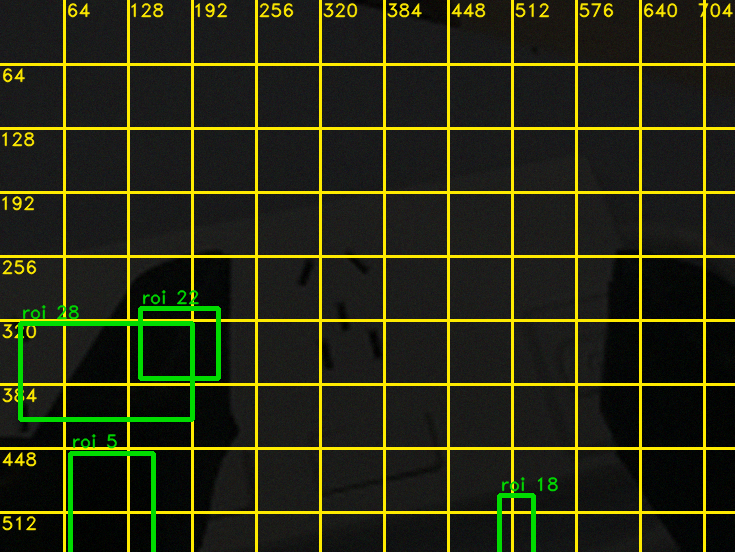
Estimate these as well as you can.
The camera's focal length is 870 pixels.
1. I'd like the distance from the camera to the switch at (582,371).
Around 21.1cm.
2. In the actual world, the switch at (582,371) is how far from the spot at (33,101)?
Around 19.0cm.
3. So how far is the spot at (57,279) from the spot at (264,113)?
Around 8.8cm.
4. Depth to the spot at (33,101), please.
Around 27.6cm.
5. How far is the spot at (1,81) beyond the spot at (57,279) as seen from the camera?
Around 5.6cm.
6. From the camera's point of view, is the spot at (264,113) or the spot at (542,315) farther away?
The spot at (264,113).
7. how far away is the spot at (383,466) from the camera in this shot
Around 20.3cm.
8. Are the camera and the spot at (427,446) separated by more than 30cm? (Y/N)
N.
